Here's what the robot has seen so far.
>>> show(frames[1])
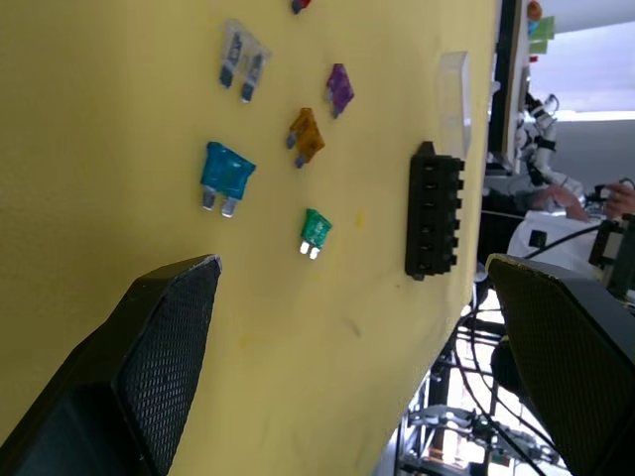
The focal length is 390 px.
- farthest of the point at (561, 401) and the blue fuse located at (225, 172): blue fuse located at (225, 172)
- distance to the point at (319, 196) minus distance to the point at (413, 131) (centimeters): -11.8
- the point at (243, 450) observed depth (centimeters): 13.3
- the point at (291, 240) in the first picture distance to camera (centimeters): 15.1
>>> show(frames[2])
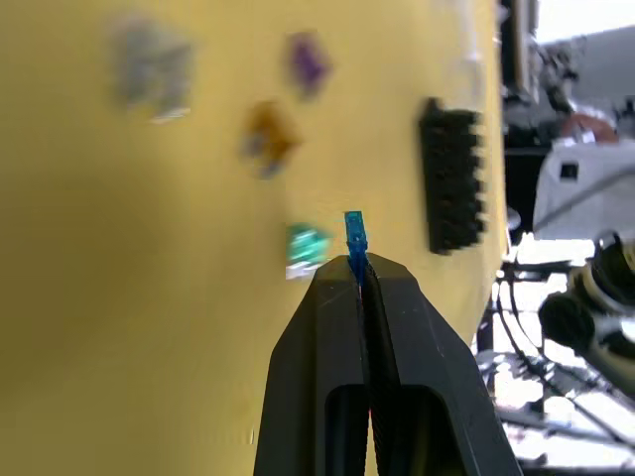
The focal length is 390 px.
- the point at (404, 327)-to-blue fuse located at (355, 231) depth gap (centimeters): 2.3
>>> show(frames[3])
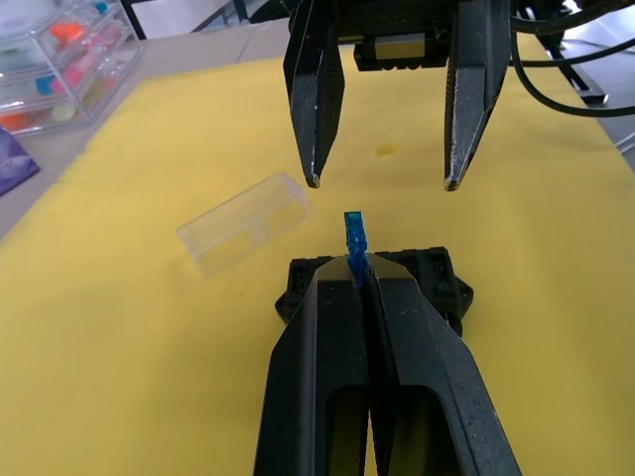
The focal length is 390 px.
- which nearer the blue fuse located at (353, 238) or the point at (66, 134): blue fuse located at (353, 238)
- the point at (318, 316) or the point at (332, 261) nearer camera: point at (318, 316)
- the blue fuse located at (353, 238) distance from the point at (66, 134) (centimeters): 53.1
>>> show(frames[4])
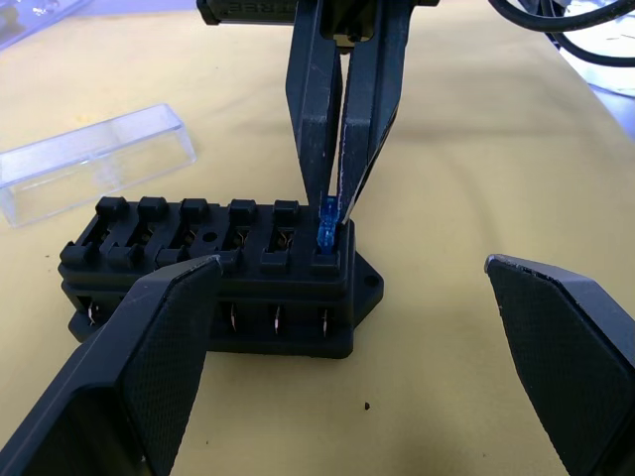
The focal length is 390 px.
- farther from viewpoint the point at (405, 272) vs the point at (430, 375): point at (405, 272)
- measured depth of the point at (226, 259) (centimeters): 11.1
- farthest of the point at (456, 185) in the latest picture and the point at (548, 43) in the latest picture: point at (548, 43) in the latest picture
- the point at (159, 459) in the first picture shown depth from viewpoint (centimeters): 6.6
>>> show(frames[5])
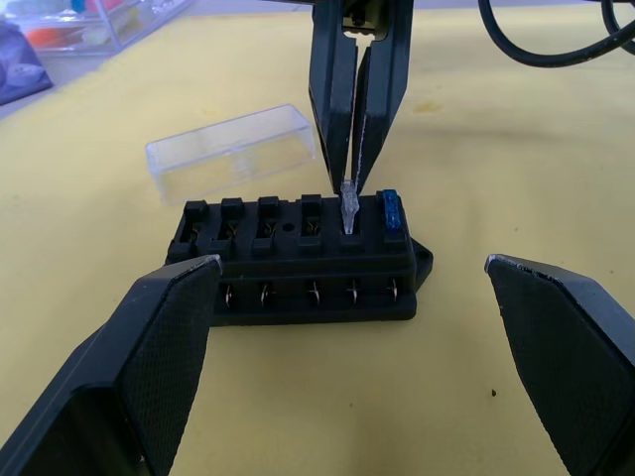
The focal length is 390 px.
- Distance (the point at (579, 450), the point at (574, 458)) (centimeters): 0.2
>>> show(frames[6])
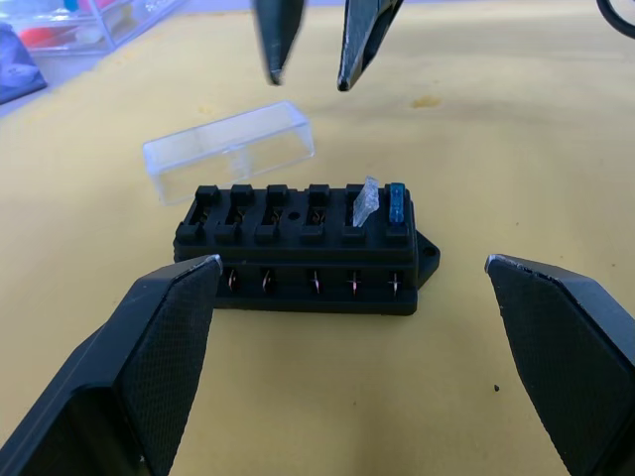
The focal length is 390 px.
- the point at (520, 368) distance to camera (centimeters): 8.8
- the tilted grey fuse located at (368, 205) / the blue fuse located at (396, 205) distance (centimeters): 1.0
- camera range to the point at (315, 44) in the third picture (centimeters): 13.1
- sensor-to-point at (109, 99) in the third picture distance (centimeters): 53.6
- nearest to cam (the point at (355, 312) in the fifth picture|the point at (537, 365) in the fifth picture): point at (537, 365) in the fifth picture
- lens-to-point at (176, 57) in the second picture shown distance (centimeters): 9.3
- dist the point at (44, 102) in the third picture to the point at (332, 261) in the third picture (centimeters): 53.7
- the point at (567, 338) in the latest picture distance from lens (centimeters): 7.1
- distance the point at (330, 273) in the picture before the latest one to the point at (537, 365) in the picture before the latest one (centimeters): 7.1
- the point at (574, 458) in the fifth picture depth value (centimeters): 6.8
